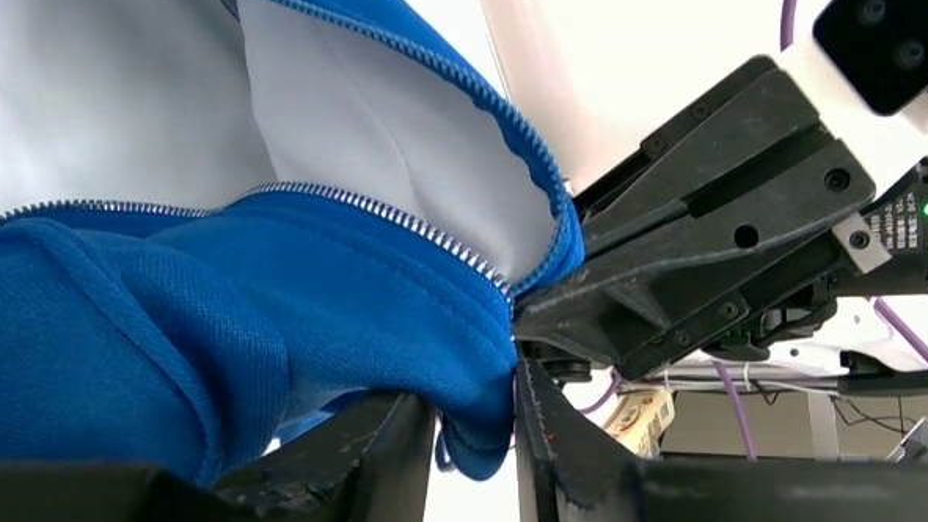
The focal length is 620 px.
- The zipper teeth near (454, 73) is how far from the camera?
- Roughly 0.137 m from the viewpoint.
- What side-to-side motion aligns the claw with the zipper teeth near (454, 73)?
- I'd say 0.004 m to the left.
